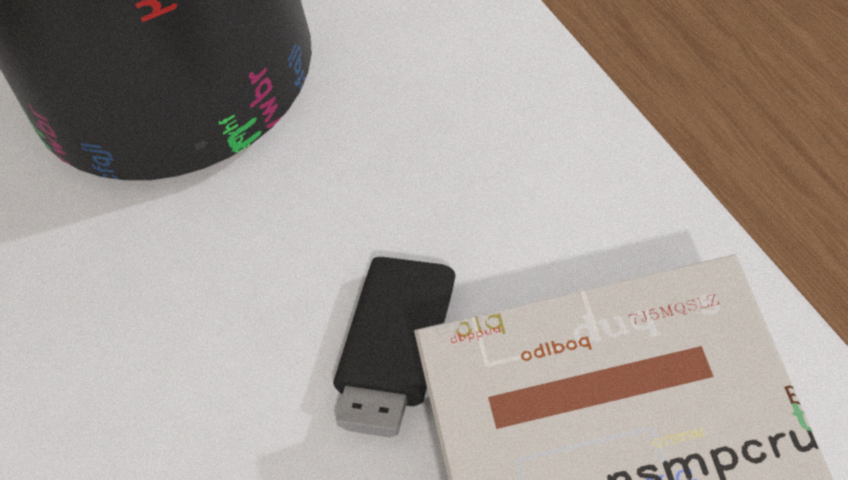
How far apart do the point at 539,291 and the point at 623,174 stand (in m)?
0.040

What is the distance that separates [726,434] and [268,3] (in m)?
0.151

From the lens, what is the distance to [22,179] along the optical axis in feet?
1.125

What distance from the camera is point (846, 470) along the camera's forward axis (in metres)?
0.266

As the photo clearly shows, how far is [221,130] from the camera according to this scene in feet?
1.056

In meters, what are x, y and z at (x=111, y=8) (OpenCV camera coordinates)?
(-0.069, -0.051, 0.282)

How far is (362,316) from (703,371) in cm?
8.2

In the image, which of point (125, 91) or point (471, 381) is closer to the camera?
point (471, 381)

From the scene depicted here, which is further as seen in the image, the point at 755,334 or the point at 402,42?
the point at 402,42

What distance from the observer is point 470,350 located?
0.856ft

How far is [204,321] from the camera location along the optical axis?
0.308 m

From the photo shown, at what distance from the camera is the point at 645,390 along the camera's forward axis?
0.822 feet

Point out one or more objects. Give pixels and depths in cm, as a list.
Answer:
- plug (389, 343): 28.9 cm

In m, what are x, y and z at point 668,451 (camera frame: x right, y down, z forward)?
(0.046, 0.040, 0.242)

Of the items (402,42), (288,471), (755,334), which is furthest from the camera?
(402,42)

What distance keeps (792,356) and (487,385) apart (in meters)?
0.074

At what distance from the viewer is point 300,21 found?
1.102 feet

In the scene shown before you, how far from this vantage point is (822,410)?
275 millimetres
